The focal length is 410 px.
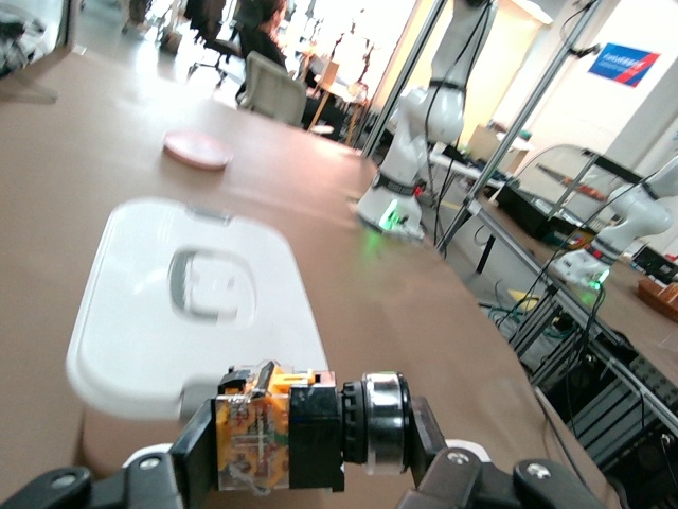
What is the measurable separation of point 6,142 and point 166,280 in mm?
642

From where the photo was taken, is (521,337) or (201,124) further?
(521,337)

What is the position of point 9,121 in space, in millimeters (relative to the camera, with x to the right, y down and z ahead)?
(-700, -289, 855)

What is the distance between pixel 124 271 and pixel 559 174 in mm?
2081

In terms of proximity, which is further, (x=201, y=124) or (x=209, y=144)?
(x=201, y=124)

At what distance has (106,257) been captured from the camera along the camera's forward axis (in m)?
0.416

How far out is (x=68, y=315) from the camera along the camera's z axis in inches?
20.99

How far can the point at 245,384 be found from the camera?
0.442 ft

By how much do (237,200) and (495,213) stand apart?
4.942 feet

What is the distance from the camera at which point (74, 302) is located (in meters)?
0.553

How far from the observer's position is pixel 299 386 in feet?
0.438

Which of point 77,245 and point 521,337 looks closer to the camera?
point 77,245

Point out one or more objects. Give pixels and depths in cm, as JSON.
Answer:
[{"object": "orange switch", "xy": [283, 428], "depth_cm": 12.5}]

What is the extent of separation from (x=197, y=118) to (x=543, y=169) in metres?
1.677

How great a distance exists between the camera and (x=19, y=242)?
0.598 meters

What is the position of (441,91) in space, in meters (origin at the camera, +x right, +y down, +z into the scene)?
(0.245, -0.415, 1.014)

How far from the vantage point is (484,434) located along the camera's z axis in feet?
2.222

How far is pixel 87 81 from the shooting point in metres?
1.232
